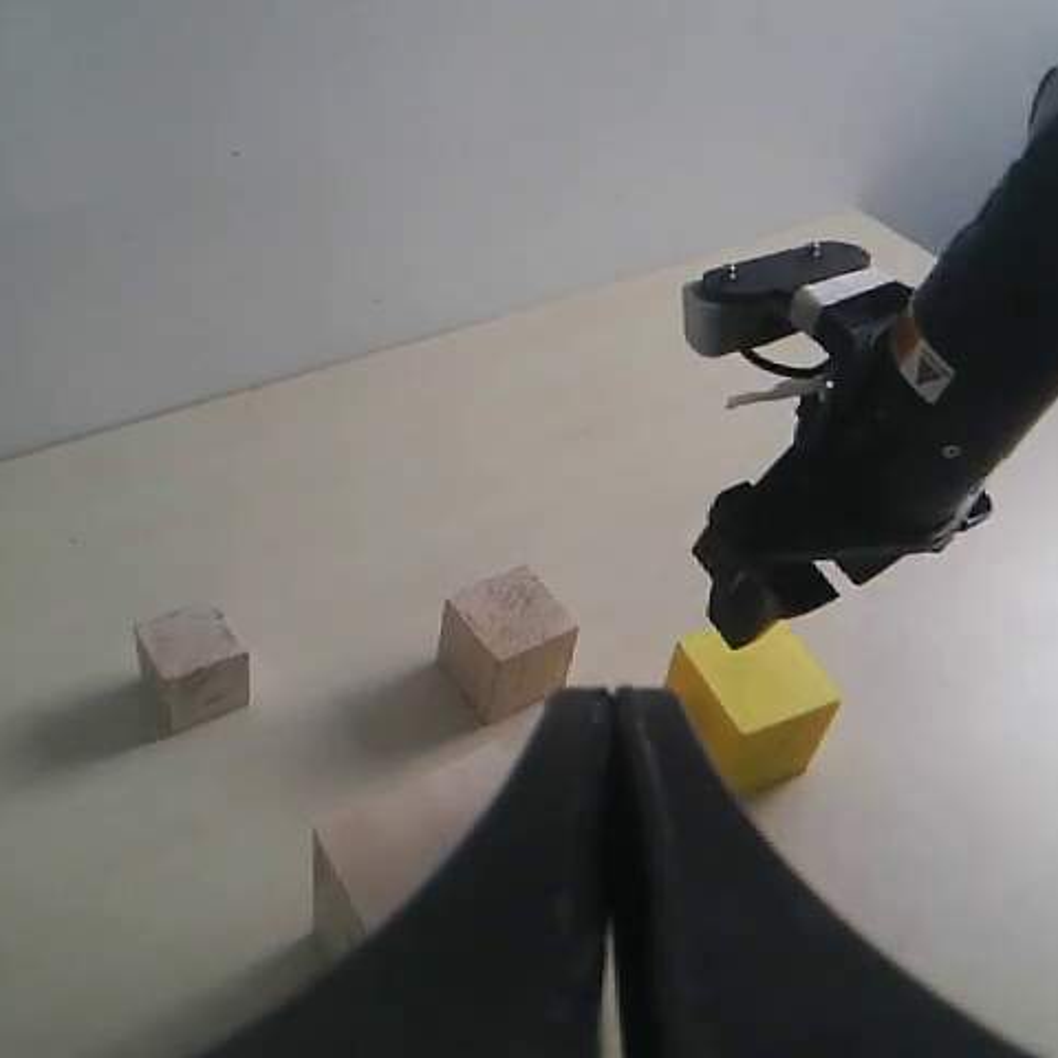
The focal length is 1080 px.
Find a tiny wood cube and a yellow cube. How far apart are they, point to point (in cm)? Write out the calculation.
Tiny wood cube: pixel (505, 638), depth ≈ 53.1 cm
Yellow cube: pixel (759, 704), depth ≈ 51.5 cm
Offset across the image ≈ 12.5 cm
Depth offset = 53.1 - 51.5 = 1.6 cm
Distance = sqrt(offset across the image^2 + depth offset^2) = sqrt(12.5^2 + 1.6^2) = 12.6 cm
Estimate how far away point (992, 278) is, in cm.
34.5
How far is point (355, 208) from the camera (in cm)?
68.9
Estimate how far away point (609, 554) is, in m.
0.66
